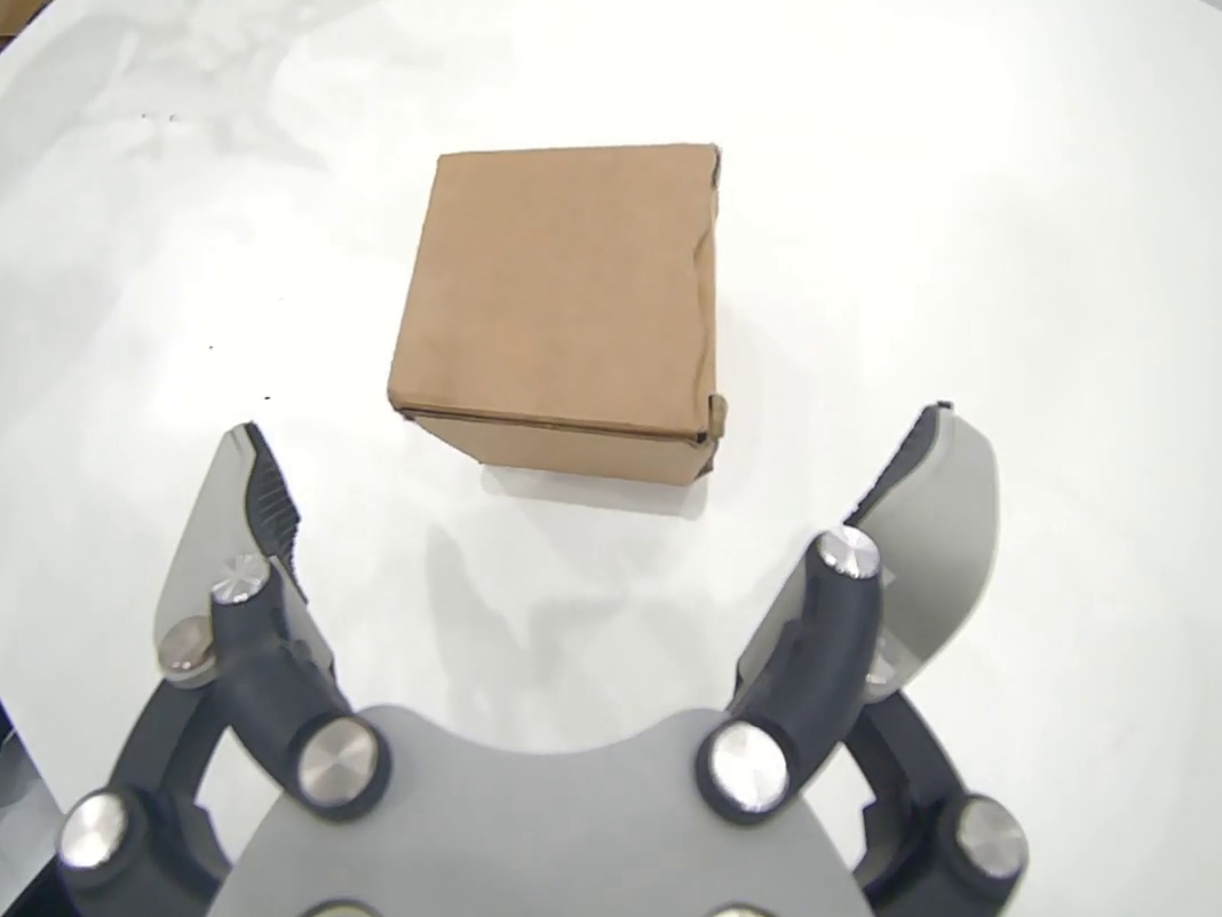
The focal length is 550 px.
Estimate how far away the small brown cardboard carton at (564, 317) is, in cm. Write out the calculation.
Actual size ≈ 8.4 cm
Opposite edges: (402, 321), (716, 314)
Size in the image = √((716 - 402)² + (321 - 314)²) = 314 px
Depth = focal length × actual size / size in the image = 550 × 8.4 / 314 = 14.7 cm
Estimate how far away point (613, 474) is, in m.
0.198
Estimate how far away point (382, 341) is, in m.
0.246
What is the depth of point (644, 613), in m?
0.192
